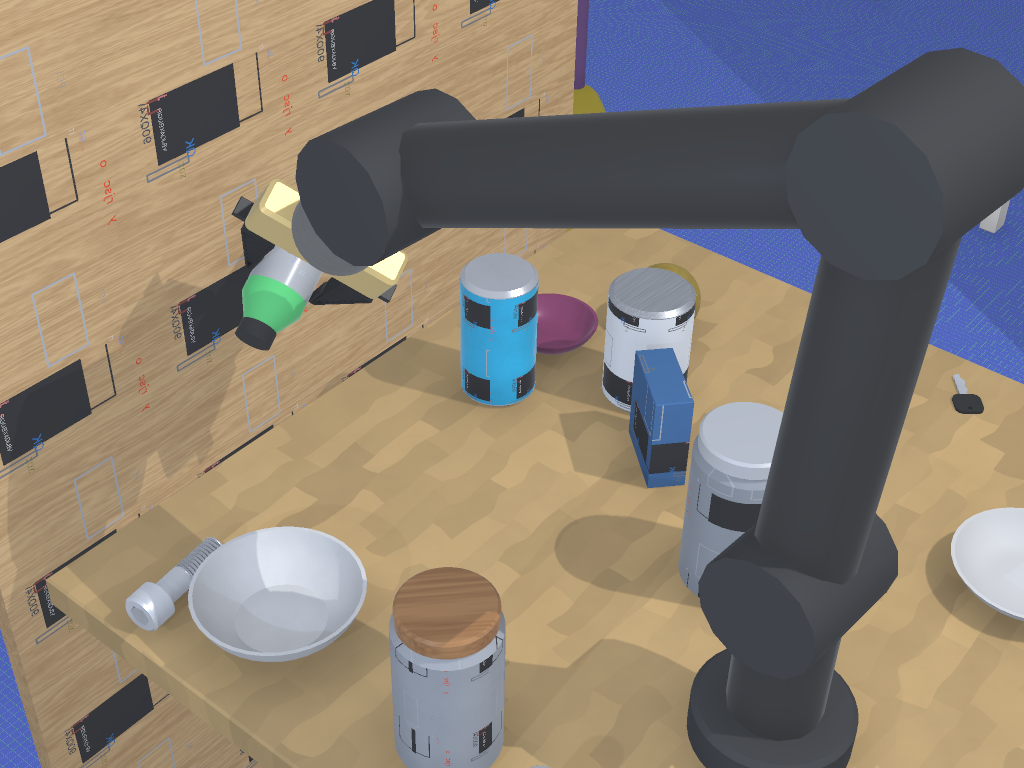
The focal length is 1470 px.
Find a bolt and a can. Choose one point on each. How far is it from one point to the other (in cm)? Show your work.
Bolt: at (167, 590), depth ≈ 107.2 cm
Can: at (645, 325), depth ≈ 121.2 cm
Offset in the image plane ≈ 41.4 cm
Depth offset = 121.2 - 107.2 = 14.0 cm
Straight-line distance = √(offset in the image plane² + depth offset²) = √(41.4² + 14.0²) = 43.7 cm
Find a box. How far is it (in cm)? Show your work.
Pixel: (660, 417)
Edges: (655, 487), (667, 348)
Size in pixels = √((667 - 655)² + (487 - 348)²) = 140 px
True size ≈ 11.4 cm
Distance from the camera = focal length × true size / size in pixels = 1470 × 11.4 / 140 = 119.7 cm
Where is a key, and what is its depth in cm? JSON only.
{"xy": [966, 399], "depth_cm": 129.5}
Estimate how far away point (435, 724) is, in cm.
92.9
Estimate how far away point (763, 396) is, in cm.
129.9
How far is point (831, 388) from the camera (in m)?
0.776
